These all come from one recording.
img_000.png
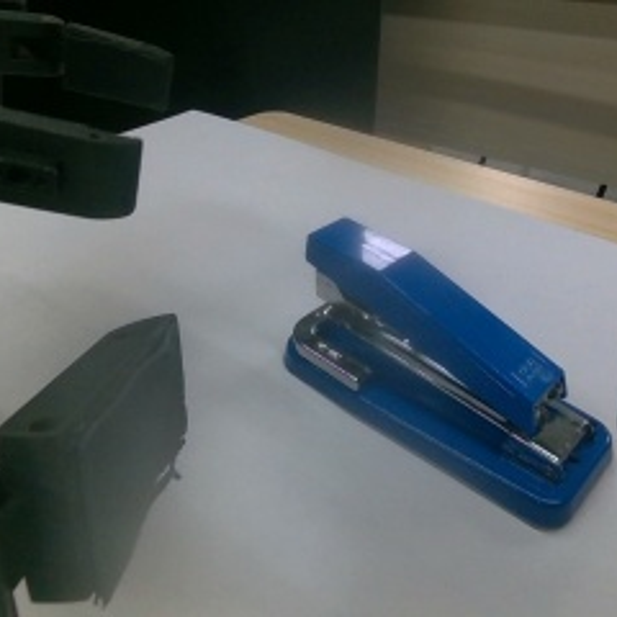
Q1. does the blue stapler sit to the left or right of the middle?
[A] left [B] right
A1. [B] right

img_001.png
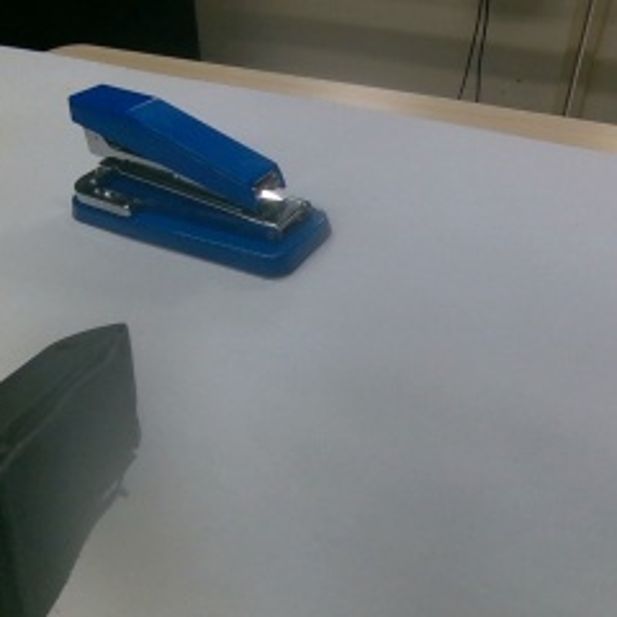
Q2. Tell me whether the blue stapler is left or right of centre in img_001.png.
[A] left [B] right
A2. [A] left

